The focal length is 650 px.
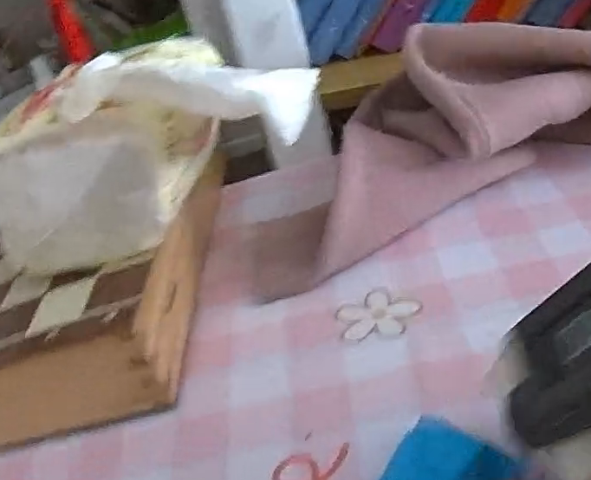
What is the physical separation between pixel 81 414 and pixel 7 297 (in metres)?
0.082

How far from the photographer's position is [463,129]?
31.8 cm

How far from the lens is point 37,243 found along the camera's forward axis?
29.2 centimetres

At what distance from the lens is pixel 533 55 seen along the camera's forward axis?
0.349 meters

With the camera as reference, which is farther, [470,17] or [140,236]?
[470,17]

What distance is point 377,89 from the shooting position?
0.421 metres

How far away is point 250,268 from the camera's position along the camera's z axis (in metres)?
0.353

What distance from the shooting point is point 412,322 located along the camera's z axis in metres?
0.280

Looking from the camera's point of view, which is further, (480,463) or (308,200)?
(308,200)

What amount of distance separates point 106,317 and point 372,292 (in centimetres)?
12.4

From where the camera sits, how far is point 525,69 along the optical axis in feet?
1.162

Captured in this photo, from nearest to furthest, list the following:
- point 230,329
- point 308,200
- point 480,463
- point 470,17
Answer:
point 480,463, point 230,329, point 308,200, point 470,17

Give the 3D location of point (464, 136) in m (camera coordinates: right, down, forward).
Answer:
(0.082, -0.054, 0.318)

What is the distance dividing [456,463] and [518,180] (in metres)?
0.221

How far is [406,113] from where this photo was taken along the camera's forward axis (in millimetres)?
368

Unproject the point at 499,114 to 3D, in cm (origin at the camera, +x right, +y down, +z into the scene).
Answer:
(10.4, -6.9, 32.8)

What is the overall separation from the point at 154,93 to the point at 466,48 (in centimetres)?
19.3

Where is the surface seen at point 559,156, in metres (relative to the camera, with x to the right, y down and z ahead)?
(0.158, -0.057, 0.376)

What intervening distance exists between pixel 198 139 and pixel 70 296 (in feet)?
0.305

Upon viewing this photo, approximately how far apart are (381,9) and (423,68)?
0.152m

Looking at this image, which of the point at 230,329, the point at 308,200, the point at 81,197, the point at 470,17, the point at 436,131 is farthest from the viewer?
the point at 470,17

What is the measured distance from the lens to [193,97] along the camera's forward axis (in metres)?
0.255

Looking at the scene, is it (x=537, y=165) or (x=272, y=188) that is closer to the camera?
(x=537, y=165)
